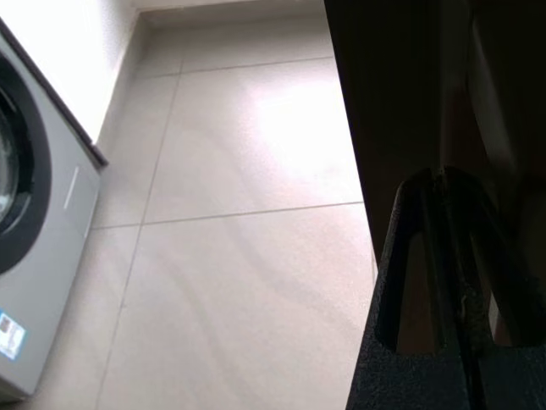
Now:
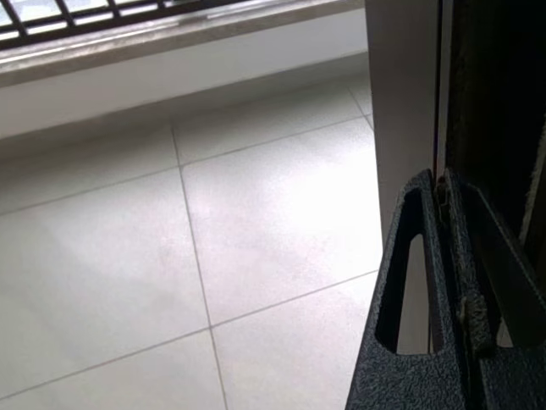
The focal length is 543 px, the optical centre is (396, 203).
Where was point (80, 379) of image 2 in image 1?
[257, 219]
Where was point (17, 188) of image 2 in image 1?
[225, 50]
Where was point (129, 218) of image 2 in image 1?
[313, 92]
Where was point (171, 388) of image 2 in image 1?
[328, 244]
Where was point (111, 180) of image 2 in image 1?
[302, 56]
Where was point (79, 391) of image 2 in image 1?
[256, 228]
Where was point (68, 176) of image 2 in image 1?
[267, 46]
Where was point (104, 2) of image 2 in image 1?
out of view
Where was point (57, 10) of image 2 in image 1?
out of view
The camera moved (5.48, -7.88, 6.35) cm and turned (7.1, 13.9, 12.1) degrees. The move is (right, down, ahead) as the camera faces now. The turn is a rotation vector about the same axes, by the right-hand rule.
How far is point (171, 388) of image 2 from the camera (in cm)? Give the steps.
Same point in image 1: (328, 244)
Lens distortion: small
With the camera's turn undone = (328, 244) rotated by (-7.1, -13.9, -12.1) degrees = (204, 346)
Shift in y = 346 - 388 = -42 px
Pixels from centre = 346 - 203 = 143 px
Depth = (focal length * move down - pixels from centre * move ahead) / shift = (543 * (-7.88) - 143 * 6.35) / (-42) = (-4278.84 - 908.05) / (-42) = -5186.89 / (-42) = 123.5 cm
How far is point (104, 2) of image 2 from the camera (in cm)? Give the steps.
Same point in image 1: out of view, so can't triangulate
Estimated depth: about 164.8 cm
